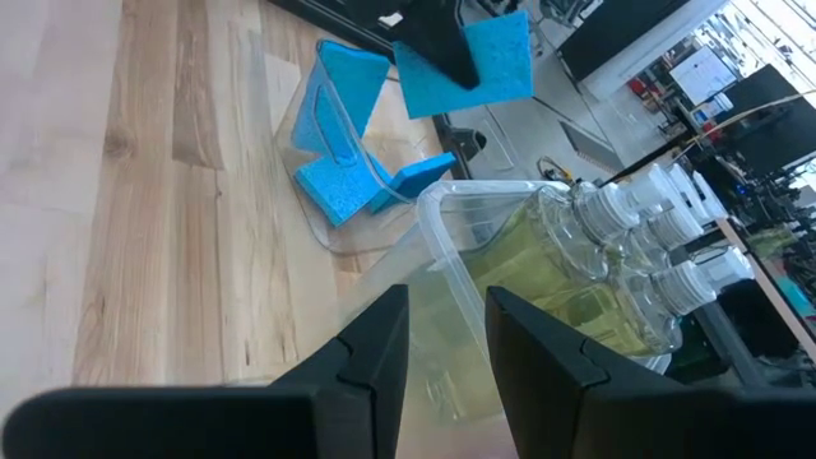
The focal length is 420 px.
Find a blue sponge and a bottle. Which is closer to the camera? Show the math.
Blue sponge: at (431, 94), depth ≈ 28.5 cm
Bottle: at (627, 310), depth ≈ 25.4 cm
Depths: 25.4 < 28.5
Closer to the camera: bottle
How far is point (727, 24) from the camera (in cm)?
402.9
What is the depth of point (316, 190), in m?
0.38
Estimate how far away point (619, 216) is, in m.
0.22
